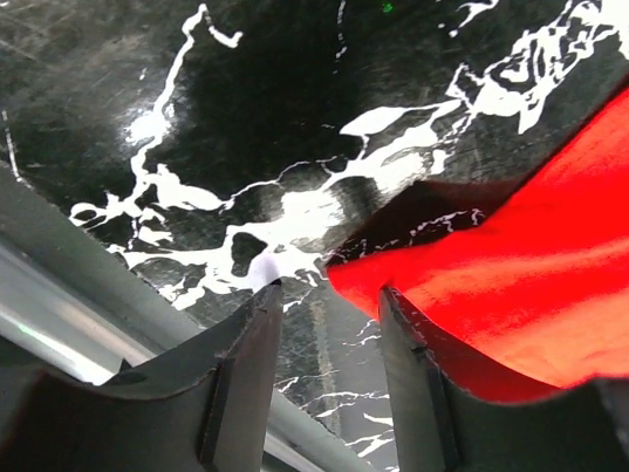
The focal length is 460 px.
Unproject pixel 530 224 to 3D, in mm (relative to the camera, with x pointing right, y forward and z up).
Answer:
(67, 139, 4)

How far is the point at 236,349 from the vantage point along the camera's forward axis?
9.1 centimetres

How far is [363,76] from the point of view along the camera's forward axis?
0.107 m

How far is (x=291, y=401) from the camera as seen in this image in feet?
0.633

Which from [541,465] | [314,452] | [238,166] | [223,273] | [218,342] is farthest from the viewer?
[314,452]

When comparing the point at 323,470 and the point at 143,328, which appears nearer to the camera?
the point at 143,328

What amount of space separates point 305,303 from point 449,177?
0.063 m

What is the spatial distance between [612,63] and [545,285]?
0.077m

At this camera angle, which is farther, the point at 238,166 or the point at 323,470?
the point at 323,470

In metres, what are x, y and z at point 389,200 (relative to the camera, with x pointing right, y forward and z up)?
(0.022, 0.131, 0.010)

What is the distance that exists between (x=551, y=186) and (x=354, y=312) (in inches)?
2.95

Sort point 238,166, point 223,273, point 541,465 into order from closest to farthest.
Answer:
point 541,465 < point 238,166 < point 223,273

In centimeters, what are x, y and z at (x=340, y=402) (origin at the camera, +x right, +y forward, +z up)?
(1.1, 19.5, -7.2)

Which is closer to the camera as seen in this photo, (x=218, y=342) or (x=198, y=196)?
(x=218, y=342)

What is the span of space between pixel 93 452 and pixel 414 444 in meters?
0.061

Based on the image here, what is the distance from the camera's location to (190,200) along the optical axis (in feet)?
0.408

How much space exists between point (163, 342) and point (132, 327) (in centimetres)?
1.2

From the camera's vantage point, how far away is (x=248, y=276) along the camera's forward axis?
5.67 inches

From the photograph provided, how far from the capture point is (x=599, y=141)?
122 millimetres

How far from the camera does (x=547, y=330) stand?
175 mm

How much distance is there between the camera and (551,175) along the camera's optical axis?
0.130 meters

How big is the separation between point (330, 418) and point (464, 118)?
14.5 cm

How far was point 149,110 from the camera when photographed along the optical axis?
10.8 cm
